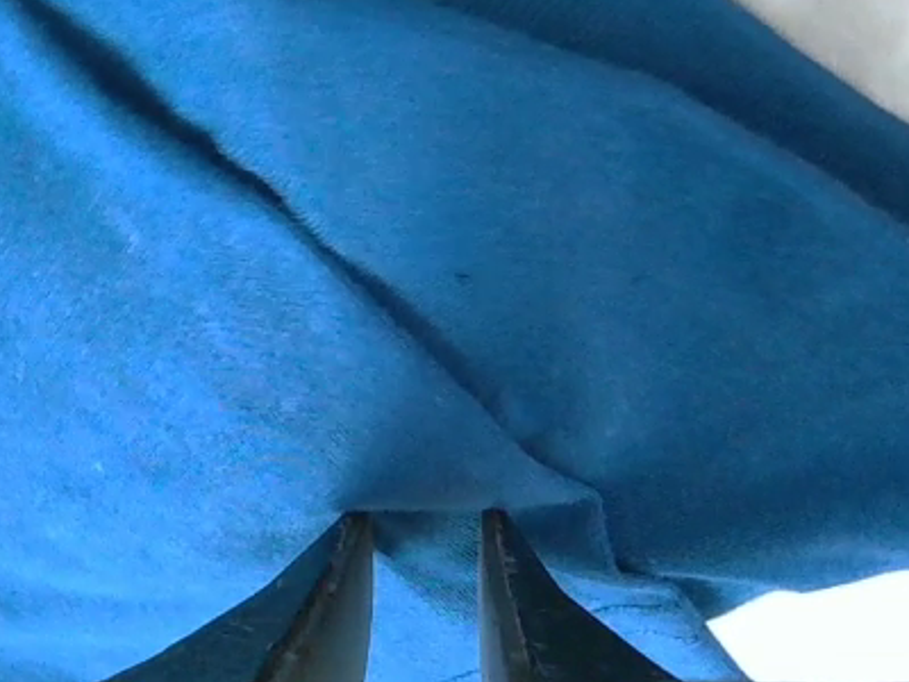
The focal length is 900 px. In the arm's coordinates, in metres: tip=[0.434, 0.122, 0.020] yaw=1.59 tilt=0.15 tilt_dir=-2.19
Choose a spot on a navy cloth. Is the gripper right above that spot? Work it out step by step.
Navy cloth: at (171, 221)
Where the gripper would land: (422, 531)
Offset right in the picture ≈ -0.032 m
Offset up in the picture ≈ 0.056 m
Picture right, in the arm's axes = (cos(yaw), sin(yaw)) = (cos(1.59), sin(1.59)) = (-0.019, 1.000)
Picture up, in the arm's axes = (-sin(yaw), cos(yaw)) = (-1.000, -0.019)
Move = offset right · picture right + offset up · picture up = -0.032 · (-0.019, 1.000) + 0.056 · (-1.000, -0.019) = (-0.055, -0.033) m
Target = tip + move = (0.434, 0.122) + (-0.055, -0.033) = (0.379, 0.089) m
Distance to move = √((-0.055)² + (-0.033)²) = 0.064 m
Lined up (within 0.02 m)? 0.064 ≥ 0.02, so no
